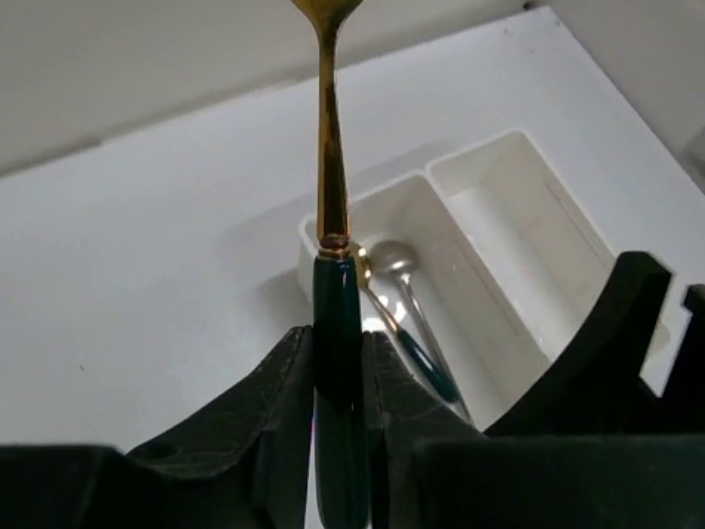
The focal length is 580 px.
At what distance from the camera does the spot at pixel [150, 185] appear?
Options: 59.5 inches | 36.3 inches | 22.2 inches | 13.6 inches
22.2 inches
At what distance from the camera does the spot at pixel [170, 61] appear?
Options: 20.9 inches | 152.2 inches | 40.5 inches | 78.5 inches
20.9 inches
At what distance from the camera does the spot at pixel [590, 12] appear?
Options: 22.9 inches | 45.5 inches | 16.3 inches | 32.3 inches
32.3 inches
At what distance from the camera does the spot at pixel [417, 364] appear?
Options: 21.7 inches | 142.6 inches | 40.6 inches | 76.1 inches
21.7 inches
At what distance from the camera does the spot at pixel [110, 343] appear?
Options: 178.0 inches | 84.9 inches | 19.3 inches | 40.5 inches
19.3 inches
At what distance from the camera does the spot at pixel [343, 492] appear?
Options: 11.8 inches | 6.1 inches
6.1 inches
